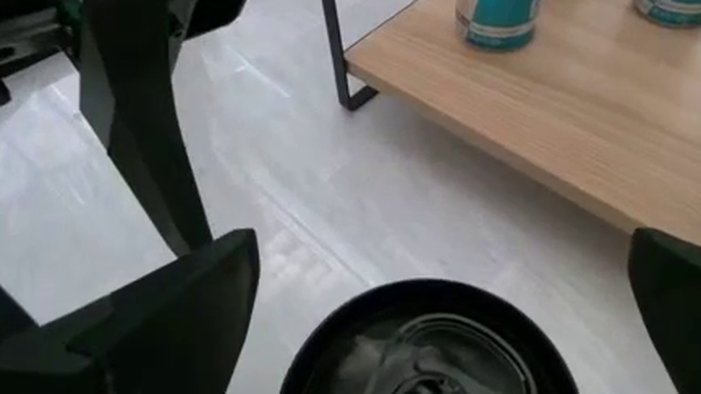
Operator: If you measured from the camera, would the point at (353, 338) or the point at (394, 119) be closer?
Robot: point at (353, 338)
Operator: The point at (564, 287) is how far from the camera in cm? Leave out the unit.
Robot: 26.9
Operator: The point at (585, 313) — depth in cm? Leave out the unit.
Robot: 25.9
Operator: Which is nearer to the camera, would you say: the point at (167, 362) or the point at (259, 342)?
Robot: point at (167, 362)
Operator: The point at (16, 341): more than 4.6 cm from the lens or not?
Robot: yes
